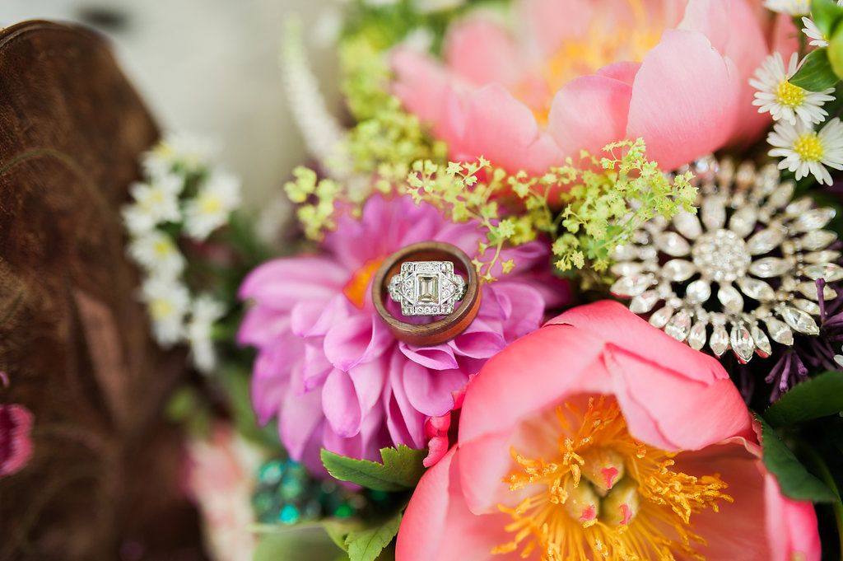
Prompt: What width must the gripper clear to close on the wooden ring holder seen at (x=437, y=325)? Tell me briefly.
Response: It measures about 22 millimeters.

